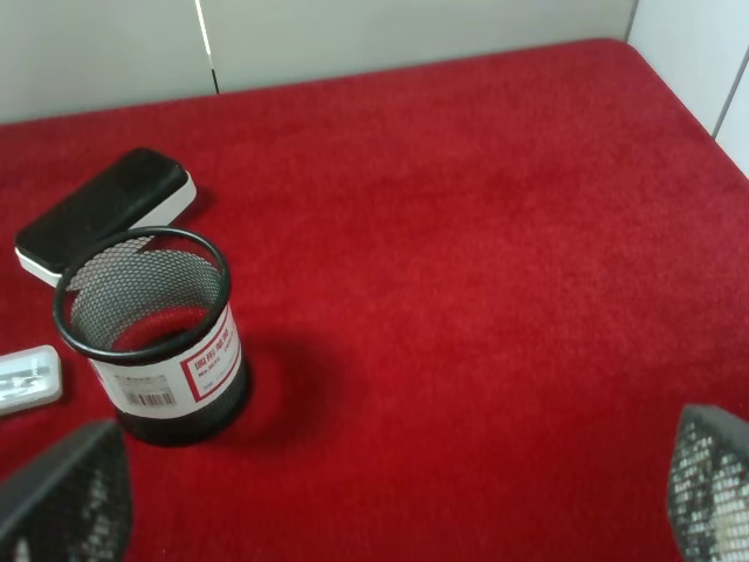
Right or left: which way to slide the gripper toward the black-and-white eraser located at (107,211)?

left

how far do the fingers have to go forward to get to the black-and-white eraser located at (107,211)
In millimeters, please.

381 millimeters

